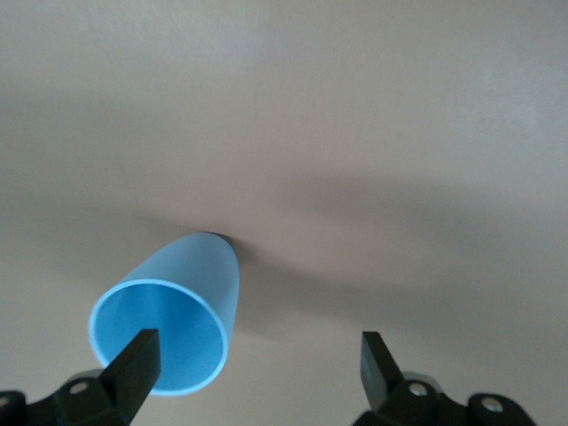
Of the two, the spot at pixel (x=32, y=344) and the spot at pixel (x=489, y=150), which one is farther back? spot at pixel (x=32, y=344)
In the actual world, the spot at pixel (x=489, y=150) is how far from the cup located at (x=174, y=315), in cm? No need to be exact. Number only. 27
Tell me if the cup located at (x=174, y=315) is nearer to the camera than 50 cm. yes
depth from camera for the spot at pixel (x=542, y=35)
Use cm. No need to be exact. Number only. 23
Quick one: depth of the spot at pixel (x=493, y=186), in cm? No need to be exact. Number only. 26
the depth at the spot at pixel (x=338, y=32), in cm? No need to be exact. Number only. 23
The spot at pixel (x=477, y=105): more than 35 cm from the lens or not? no
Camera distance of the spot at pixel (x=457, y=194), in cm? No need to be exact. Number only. 26
